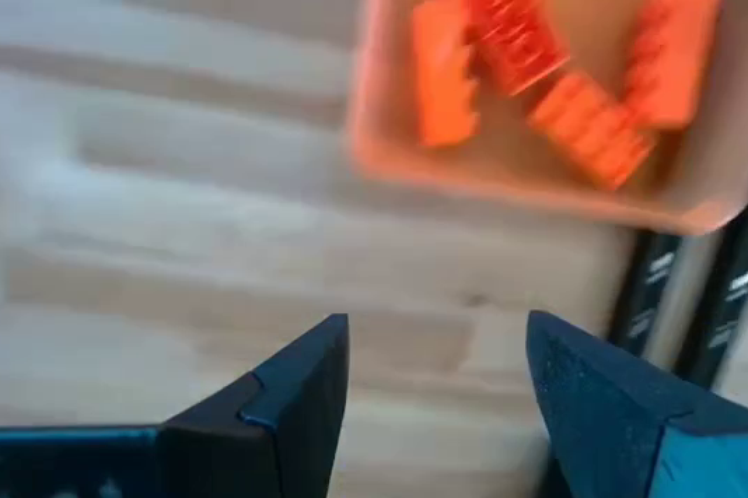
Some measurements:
What direction should the gripper shift laterally to get closer to the orange tray at (x=685, y=195)?
Answer:
right
Which vertical direction in image space decreases the gripper's distance from the orange block at (x=579, y=114)?
Answer:
up
keeping the gripper still, which horizontal direction in the frame should the orange block at (x=579, y=114) go to line up with it?
Answer:
left
If the robot picked up the orange tray at (x=685, y=195), which way would it have to carry it in the image to reach the orange block at (x=579, y=114), down or up?
Answer:
up
Looking at this image, if the gripper moves 9 centimetres forward, will the fingertips stop short of the orange tray at (x=685, y=195)? Write 1 for yes and 0 for no.
Answer:
1
